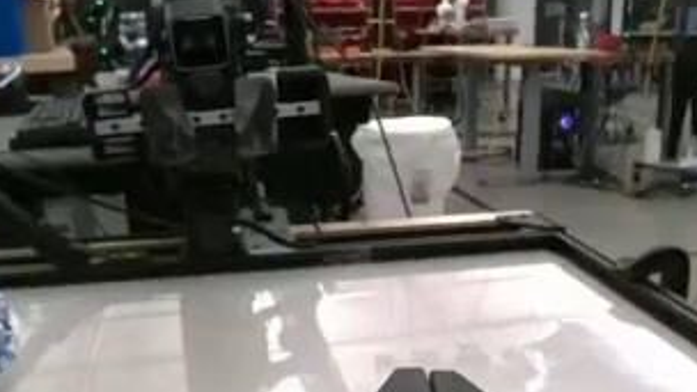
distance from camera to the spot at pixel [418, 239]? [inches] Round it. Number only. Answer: 34
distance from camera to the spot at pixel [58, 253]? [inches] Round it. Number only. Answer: 31
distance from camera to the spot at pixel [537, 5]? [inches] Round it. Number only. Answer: 234
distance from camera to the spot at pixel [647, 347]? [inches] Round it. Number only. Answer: 23
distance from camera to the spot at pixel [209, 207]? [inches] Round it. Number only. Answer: 30
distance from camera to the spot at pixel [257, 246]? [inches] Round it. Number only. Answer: 33
